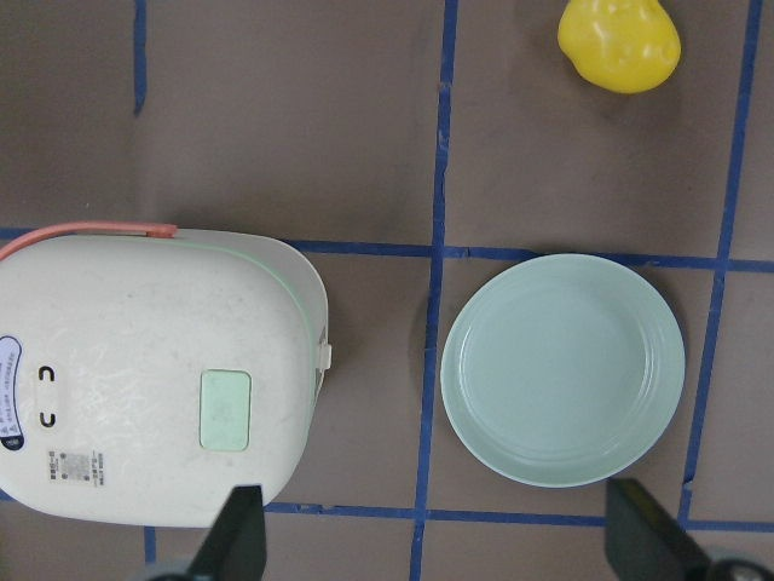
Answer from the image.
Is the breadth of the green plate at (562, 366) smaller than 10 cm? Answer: Nope.
